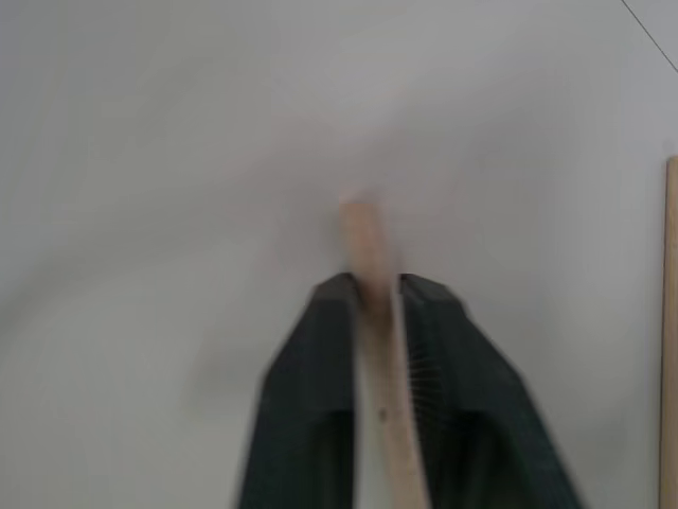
Question: In this picture, how far from the camera is the surface at (303, 193)?
Answer: 0.100 meters

Question: What distance separates the surface at (356, 150) from the camera?
Answer: 0.103 meters

Question: Is the surface at (215, 347) in excess of 0.043 meters from the lens?
Answer: Yes

Question: Which one is less deep in the scene, the surface at (242, 296) or the surface at (660, 202)?
Answer: The surface at (242, 296)

Question: If I'm looking through this camera, how far away is the surface at (279, 159)?
Answer: 0.100 meters

Question: Need depth of the surface at (285, 151) from the camera.
Answer: 0.100 meters

